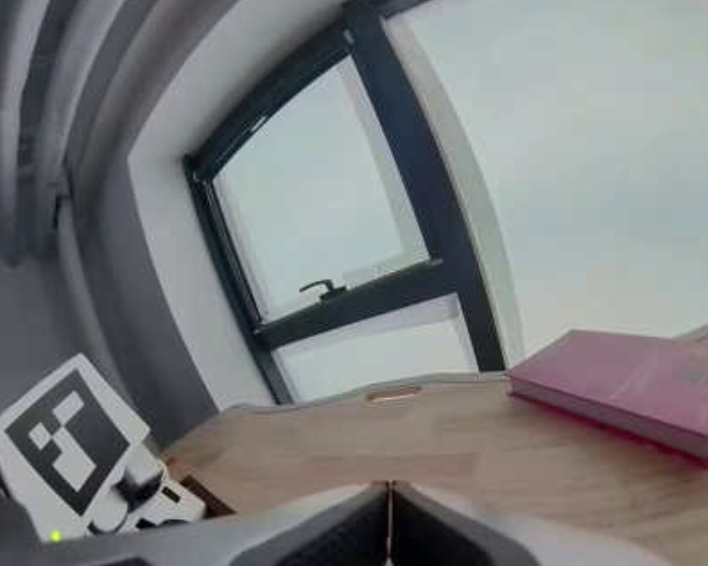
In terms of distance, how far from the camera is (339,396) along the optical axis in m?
0.545

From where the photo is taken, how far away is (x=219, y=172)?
1.137 meters

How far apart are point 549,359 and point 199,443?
2.601 feet

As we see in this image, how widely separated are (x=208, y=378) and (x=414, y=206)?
0.924 m

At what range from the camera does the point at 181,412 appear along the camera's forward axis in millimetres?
1147

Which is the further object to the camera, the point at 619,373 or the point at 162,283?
the point at 162,283

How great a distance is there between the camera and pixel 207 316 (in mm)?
1030

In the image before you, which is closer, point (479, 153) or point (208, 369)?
point (479, 153)

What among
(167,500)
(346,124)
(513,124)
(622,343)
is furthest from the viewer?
(346,124)

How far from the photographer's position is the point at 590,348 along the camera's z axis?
0.266m

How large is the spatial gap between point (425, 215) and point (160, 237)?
3.207ft

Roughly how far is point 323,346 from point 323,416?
56.3cm

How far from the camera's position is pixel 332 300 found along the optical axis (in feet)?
3.094

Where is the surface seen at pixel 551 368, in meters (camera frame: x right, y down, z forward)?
(0.240, 0.094, 0.266)

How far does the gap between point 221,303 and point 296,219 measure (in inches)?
18.39

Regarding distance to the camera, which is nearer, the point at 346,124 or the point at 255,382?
the point at 346,124

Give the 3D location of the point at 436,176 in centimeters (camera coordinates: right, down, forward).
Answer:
(19.8, -27.3, 66.1)

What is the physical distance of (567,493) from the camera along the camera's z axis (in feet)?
0.412

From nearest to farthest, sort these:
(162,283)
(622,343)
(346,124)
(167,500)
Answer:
(167,500), (622,343), (346,124), (162,283)

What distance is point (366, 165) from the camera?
84.7 cm

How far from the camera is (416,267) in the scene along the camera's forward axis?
2.485 feet

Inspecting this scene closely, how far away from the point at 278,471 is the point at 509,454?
313mm

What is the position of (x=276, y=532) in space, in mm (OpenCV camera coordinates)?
(-24, 66, 54)
